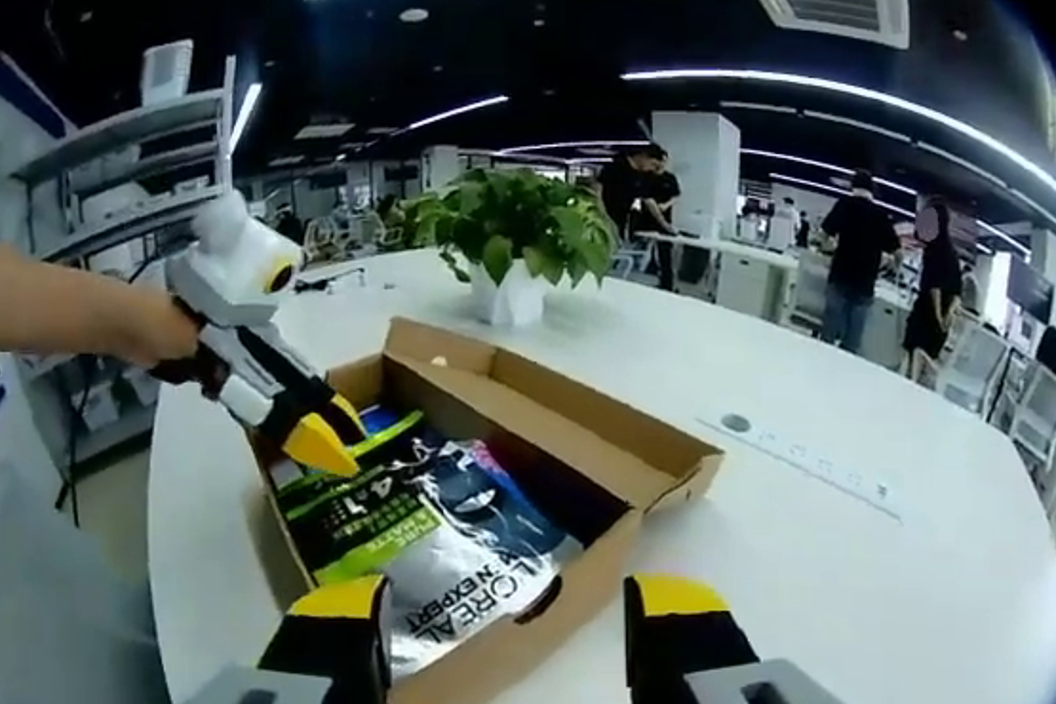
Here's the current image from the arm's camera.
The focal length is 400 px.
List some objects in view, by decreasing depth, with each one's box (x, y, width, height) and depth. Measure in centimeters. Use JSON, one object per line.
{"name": "white office chair", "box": [350, 211, 36, 36], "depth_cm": 510.3}
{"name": "white office chair", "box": [609, 242, 44, 38], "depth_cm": 303.9}
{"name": "white office chair", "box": [790, 259, 40, 74], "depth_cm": 222.0}
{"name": "green potted plant", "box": [405, 169, 211, 156], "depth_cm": 61.1}

